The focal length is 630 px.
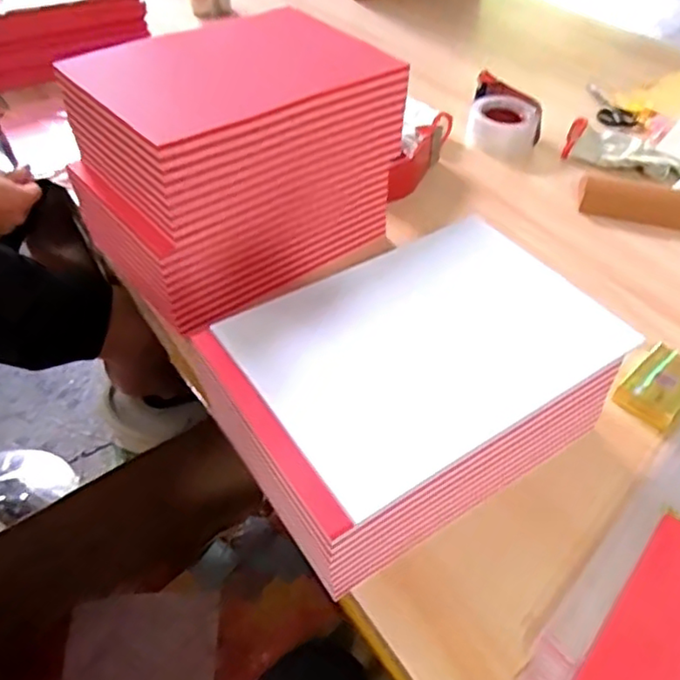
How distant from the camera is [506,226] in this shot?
0.811 meters

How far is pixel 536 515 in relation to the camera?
524mm

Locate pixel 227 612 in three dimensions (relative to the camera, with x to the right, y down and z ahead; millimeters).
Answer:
(-198, 478, 1111)

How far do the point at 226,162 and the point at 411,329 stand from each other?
0.226 m

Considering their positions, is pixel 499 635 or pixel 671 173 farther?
pixel 671 173

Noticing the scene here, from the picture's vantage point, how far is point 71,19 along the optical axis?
3.139 ft

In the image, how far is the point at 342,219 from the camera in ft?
2.324

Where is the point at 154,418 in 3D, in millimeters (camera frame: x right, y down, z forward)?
(-362, 154, 1233)

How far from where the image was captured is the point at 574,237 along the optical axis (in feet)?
2.665

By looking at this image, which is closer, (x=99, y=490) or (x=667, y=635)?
(x=667, y=635)

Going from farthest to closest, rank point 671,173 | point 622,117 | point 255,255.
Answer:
point 622,117
point 671,173
point 255,255

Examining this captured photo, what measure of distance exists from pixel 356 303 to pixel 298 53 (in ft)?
1.386

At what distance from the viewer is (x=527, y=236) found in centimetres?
80.1

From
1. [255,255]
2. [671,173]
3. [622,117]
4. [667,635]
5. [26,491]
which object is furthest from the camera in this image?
[26,491]

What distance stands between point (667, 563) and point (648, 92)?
0.879 m

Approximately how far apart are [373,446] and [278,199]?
0.283 metres

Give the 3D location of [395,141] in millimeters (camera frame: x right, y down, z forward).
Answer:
(61, -220, 692)

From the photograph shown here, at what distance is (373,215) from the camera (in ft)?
2.437

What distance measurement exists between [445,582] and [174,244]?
372mm

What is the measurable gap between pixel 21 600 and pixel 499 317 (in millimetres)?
747

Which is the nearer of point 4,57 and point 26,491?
point 4,57

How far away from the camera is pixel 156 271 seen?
0.583 meters

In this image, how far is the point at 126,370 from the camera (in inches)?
36.09
